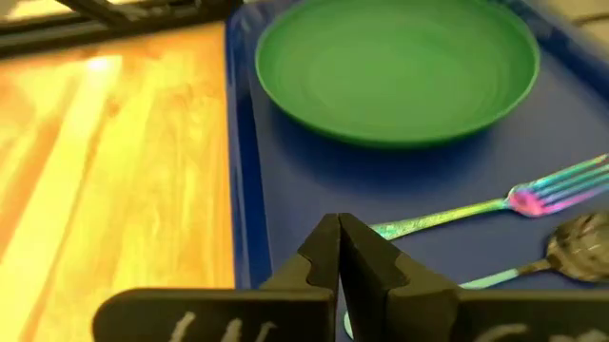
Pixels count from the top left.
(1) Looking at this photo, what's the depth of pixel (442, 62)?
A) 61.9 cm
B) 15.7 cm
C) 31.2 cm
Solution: C
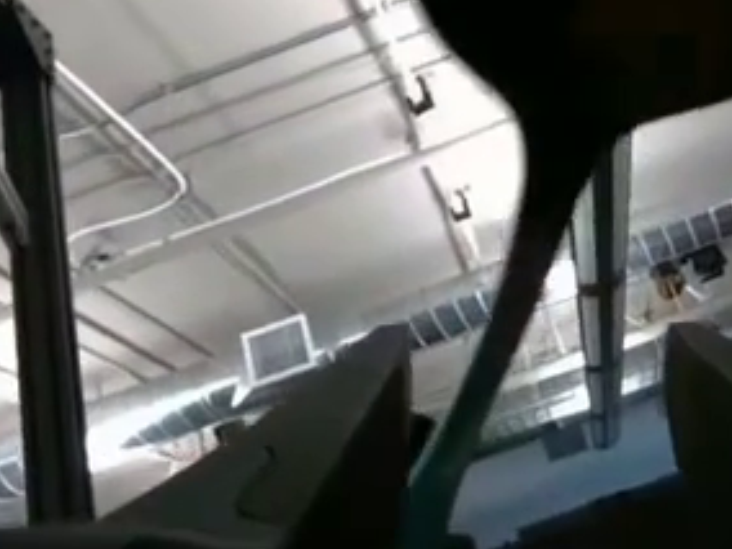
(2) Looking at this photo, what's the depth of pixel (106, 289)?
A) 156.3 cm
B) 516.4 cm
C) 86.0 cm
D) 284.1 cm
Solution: D
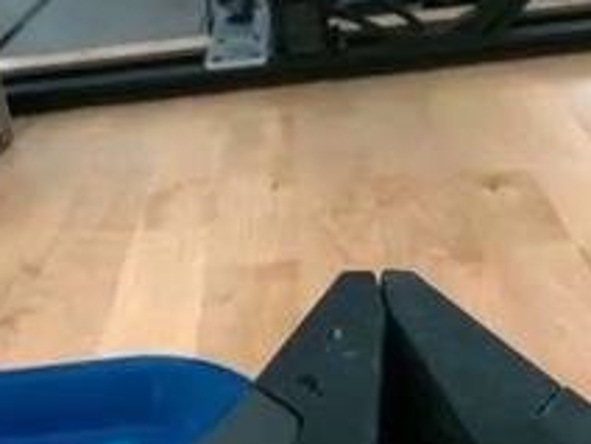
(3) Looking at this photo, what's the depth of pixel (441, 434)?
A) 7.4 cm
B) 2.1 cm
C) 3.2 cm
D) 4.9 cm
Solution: A
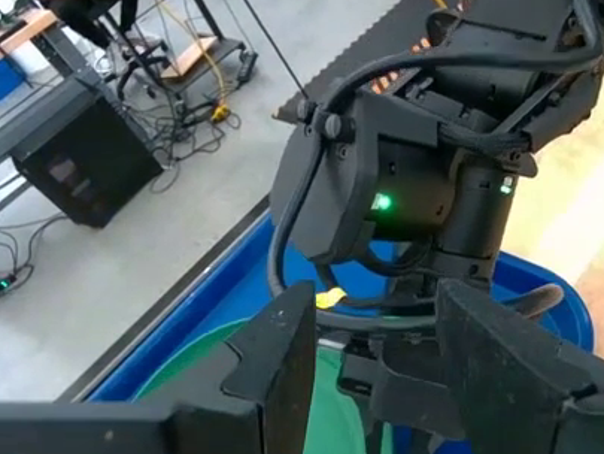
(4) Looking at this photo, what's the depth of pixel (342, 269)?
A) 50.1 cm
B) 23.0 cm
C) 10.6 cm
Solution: A
